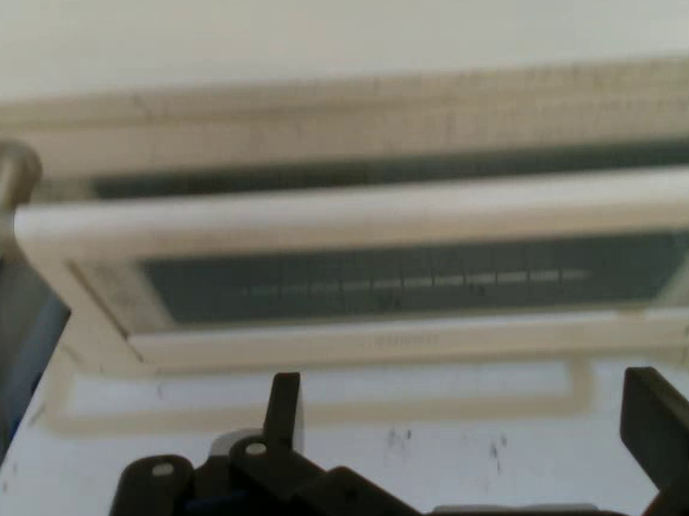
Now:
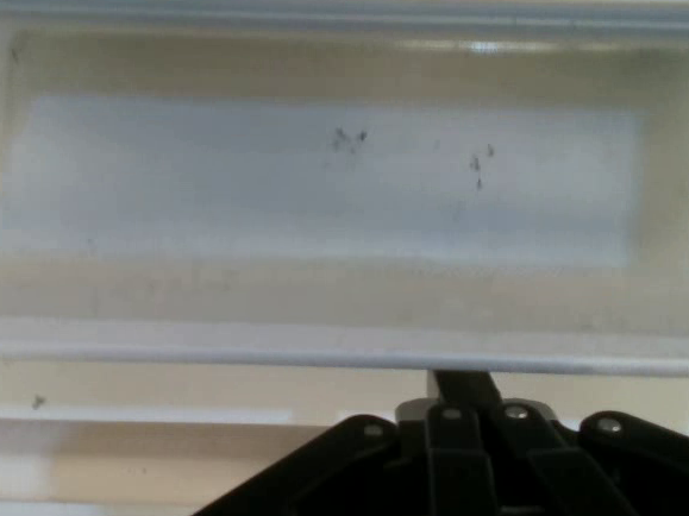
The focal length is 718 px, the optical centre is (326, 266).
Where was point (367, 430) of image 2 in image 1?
on the gripper
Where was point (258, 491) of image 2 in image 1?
on the gripper
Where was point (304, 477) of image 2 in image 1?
on the gripper
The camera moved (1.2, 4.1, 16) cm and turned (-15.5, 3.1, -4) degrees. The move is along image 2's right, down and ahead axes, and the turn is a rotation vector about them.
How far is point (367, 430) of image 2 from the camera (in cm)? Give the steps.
In image 1: it moves with the camera, so can't triangulate
Estimated depth ~ 13.2 cm
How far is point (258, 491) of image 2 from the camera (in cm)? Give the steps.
In image 1: it moves with the camera, so can't triangulate
Estimated depth ~ 11.4 cm
